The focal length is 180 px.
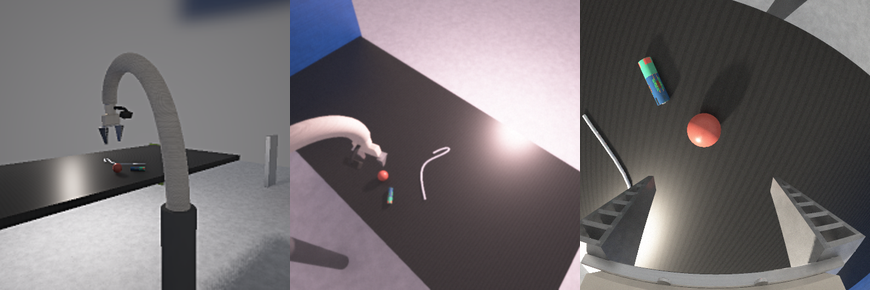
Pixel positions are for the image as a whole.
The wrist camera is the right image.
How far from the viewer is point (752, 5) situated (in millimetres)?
836

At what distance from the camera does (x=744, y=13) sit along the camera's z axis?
0.628ft

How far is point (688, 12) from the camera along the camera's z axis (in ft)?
0.62

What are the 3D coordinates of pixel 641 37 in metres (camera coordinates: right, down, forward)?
(-0.112, -0.147, 0.199)

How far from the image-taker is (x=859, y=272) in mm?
466

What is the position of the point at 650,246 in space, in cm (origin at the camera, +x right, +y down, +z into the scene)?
(-17.0, 23.5, 35.0)

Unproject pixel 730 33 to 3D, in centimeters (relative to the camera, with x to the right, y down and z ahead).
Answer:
(0.9, -14.3, 20.2)

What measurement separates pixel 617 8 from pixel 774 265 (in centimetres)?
61.4

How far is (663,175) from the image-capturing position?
277 mm

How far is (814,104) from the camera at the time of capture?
0.24 meters

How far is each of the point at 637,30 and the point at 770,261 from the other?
53.3 cm

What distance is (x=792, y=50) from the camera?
21.0cm

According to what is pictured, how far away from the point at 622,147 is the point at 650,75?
0.13 meters

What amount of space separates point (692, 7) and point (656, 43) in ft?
0.23

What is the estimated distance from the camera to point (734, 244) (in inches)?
13.44

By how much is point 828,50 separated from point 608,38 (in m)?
0.32

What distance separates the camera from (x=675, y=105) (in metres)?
0.24
